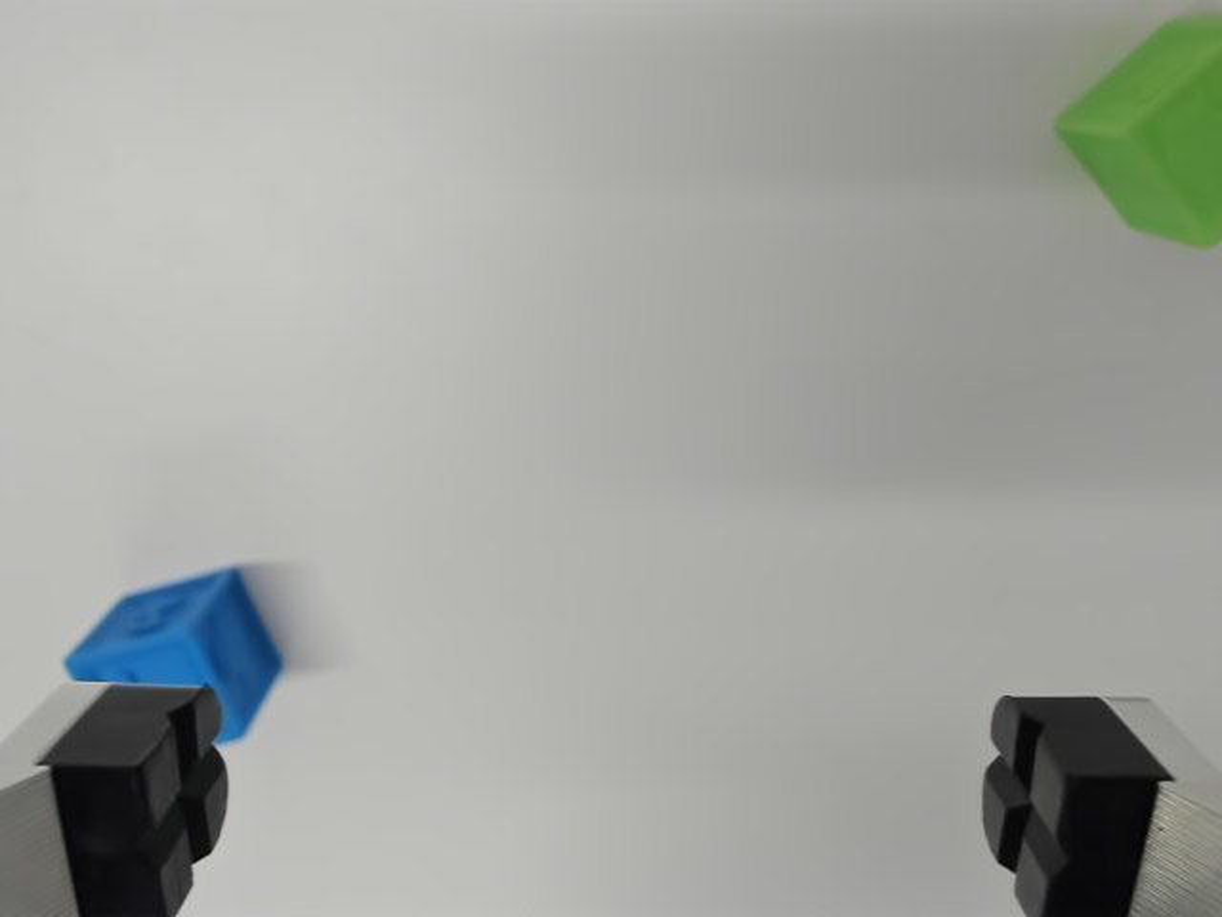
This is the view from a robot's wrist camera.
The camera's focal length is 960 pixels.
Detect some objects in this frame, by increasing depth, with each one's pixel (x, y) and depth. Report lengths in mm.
1. green cube: [1150, 132]; 314 mm
2. blue cube: [209, 631]; 382 mm

